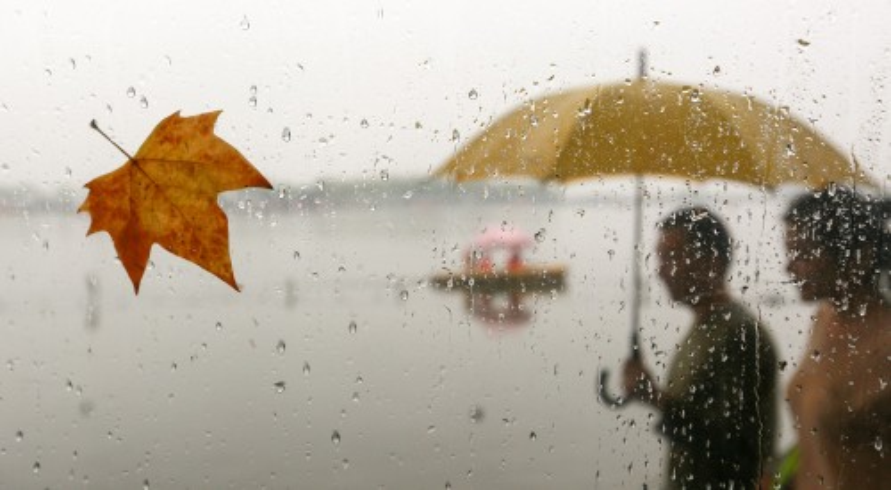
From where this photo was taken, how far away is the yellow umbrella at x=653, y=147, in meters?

3.633 meters, roughly.

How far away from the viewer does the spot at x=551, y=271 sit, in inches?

140.2 inches.

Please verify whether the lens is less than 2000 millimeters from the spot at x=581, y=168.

No.

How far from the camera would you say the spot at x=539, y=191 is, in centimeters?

Approximately 358.4 centimeters.

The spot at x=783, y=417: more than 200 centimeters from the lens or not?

Yes.

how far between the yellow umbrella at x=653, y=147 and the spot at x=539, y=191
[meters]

Straight line: 0.300 meters.

